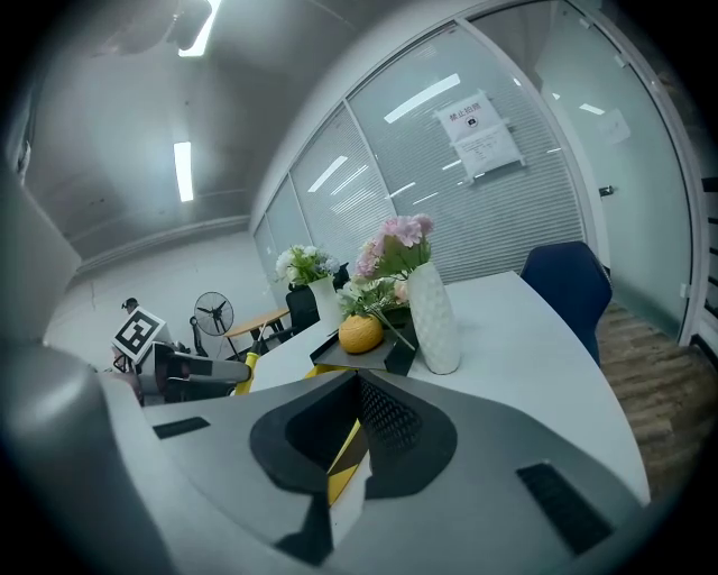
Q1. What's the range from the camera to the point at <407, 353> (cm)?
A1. 32.8

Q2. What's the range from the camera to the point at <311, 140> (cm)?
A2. 142.2

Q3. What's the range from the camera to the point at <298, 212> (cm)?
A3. 194.8

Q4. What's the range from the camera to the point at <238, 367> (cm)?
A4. 17.7

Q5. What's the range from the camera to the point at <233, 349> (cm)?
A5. 271.8

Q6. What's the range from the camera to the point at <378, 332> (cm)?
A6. 34.9

